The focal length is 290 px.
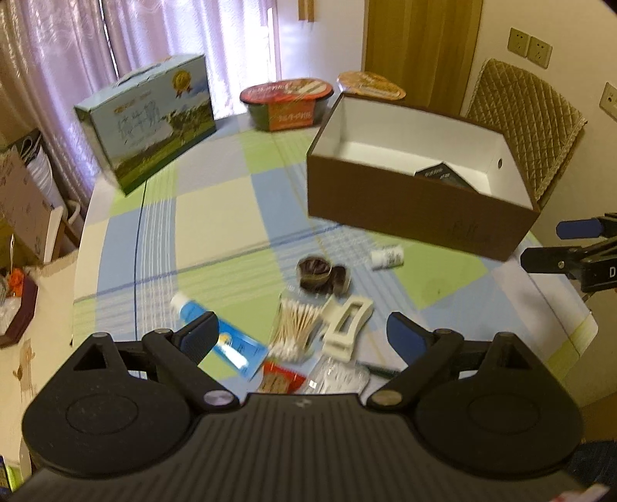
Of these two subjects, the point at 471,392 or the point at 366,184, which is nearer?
the point at 471,392

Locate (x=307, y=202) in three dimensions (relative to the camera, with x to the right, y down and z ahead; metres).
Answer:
(0.005, -0.074, 0.472)

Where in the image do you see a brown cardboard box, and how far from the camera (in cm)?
(417, 208), 37.0 cm

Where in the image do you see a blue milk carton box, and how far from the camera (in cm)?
(148,123), 45.4 cm

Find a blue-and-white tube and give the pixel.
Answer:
(223,336)

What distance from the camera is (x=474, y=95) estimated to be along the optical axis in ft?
2.604

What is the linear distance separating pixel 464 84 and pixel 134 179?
3.758 feet

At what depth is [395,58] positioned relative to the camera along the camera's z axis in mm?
702

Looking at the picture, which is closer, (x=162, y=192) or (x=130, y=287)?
(x=130, y=287)

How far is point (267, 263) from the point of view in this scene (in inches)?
15.74

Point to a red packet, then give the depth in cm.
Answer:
(279, 380), 27.3 cm

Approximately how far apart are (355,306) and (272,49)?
1.395m

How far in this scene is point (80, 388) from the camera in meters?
0.050

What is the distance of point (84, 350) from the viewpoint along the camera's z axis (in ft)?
0.231

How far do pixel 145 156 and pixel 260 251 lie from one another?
0.319 m

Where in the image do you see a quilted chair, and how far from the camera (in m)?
(524, 123), 0.654 m

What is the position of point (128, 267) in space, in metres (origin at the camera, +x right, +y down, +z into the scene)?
(-0.273, 0.031, 0.391)

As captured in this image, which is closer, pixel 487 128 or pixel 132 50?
pixel 487 128

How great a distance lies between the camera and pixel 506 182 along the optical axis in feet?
1.370

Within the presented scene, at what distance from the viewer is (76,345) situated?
0.997 ft

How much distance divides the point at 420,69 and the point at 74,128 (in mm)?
1593

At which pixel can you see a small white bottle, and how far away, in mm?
(386, 257), 375 mm

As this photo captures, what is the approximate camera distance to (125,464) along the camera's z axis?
0.111 ft
